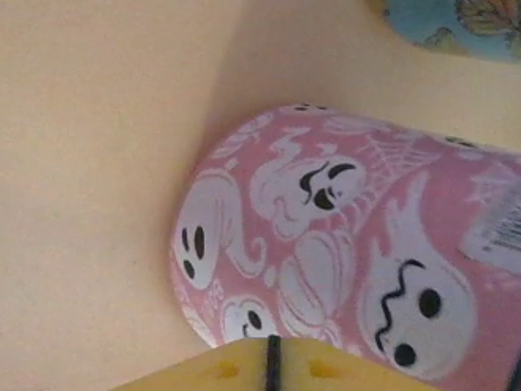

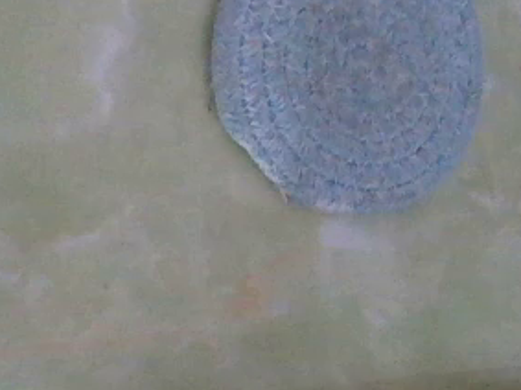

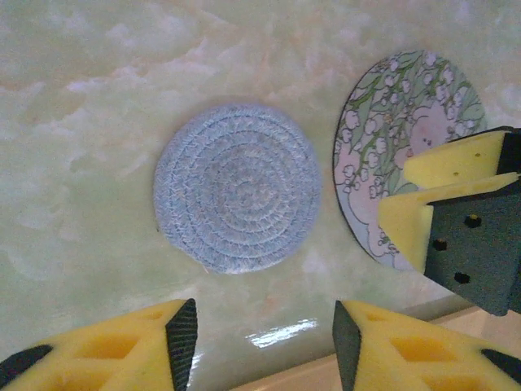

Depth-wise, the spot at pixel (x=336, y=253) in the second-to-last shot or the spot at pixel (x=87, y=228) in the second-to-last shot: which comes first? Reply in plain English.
Of the spot at pixel (x=336, y=253) in the second-to-last shot and the spot at pixel (x=87, y=228) in the second-to-last shot, the lower depth value goes to the spot at pixel (x=87, y=228) in the second-to-last shot.
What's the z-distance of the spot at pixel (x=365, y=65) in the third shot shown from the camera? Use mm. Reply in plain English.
The spot at pixel (x=365, y=65) in the third shot shown sits 233 millimetres from the camera.
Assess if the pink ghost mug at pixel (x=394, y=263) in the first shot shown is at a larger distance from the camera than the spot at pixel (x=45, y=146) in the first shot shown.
no
